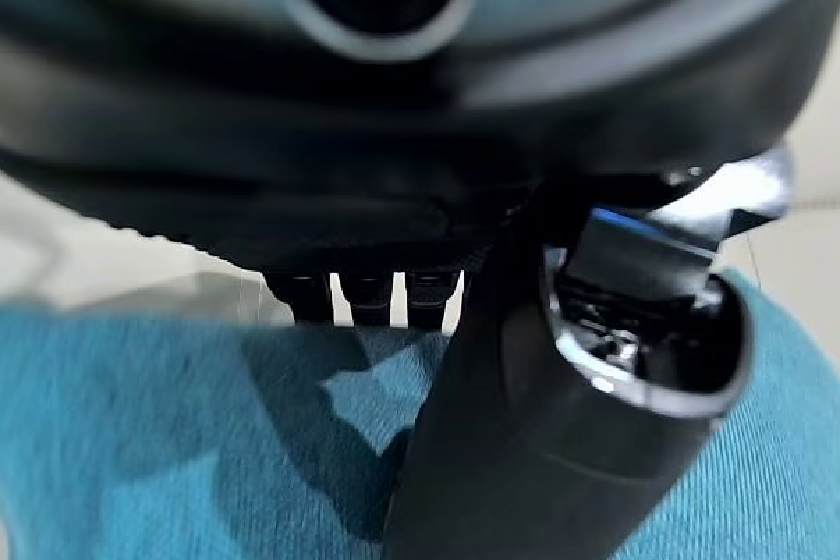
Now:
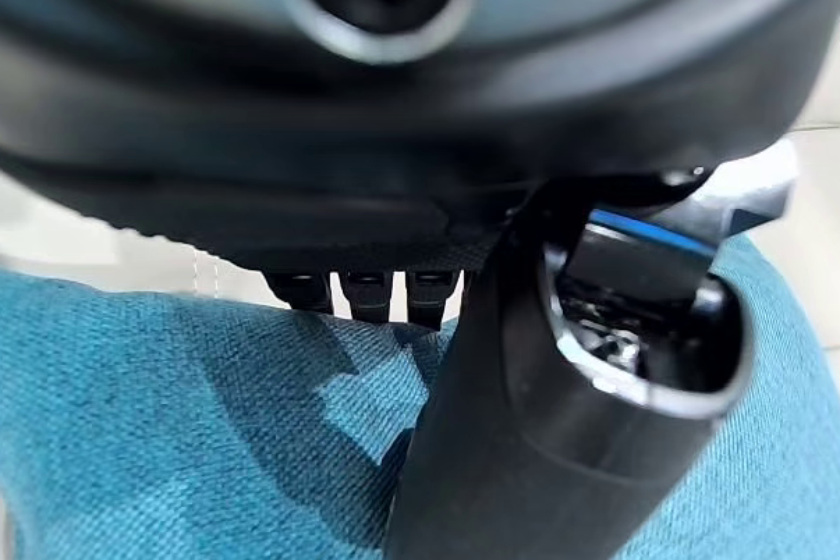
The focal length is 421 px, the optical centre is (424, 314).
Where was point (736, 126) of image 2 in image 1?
on the gripper
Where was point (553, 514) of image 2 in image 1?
on the gripper
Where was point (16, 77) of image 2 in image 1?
on the gripper
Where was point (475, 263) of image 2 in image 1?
on the gripper
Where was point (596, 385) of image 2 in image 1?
on the gripper
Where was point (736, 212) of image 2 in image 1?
on the gripper
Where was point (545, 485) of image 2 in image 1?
on the gripper
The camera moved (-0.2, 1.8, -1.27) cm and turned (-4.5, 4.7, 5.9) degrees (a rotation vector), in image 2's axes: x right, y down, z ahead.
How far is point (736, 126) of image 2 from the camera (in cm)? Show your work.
Match in image 1: it moves with the camera, so can't triangulate
Estimated depth ≈ 4.8 cm
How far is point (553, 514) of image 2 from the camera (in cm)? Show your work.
Match in image 1: it moves with the camera, so can't triangulate
Estimated depth ≈ 6.1 cm
